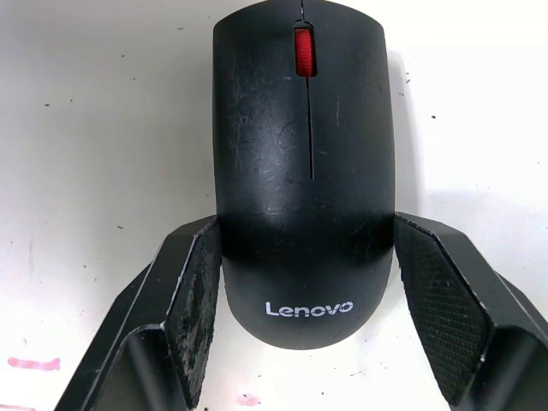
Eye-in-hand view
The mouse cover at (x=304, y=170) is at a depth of 9.4 cm.
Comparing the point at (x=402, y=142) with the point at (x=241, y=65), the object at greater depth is the point at (x=402, y=142).
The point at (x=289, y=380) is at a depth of 13.4 cm.
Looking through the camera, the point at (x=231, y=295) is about 10.7 cm away.
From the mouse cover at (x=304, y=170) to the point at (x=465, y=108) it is 7.6 cm.
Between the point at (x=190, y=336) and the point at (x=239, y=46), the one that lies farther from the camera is the point at (x=239, y=46).
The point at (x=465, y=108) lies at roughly 12.5 cm from the camera.
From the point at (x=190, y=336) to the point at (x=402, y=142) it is 10.0 cm.
